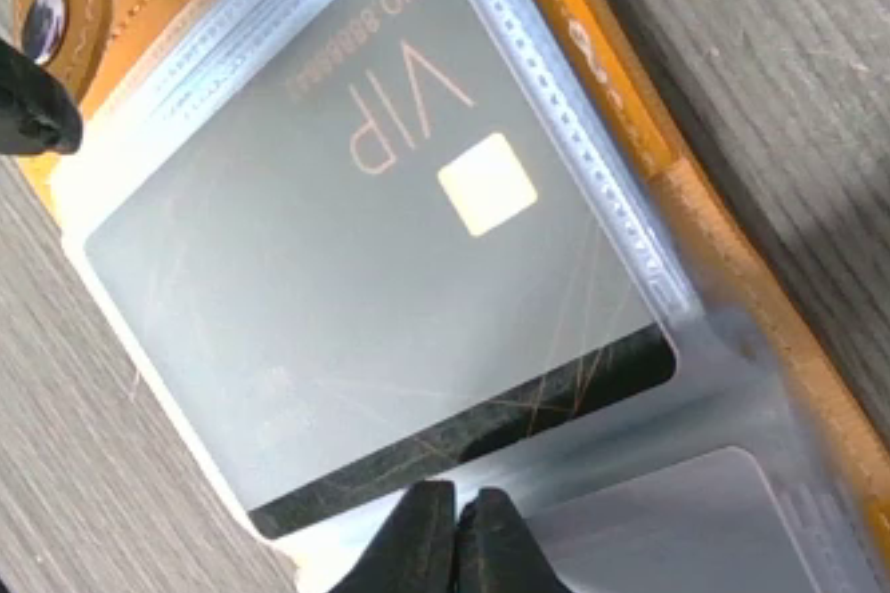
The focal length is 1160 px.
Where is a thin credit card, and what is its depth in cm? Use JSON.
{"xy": [359, 268], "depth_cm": 14.0}
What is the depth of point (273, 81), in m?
0.14
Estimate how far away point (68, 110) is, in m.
0.11
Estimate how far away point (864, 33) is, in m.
0.11
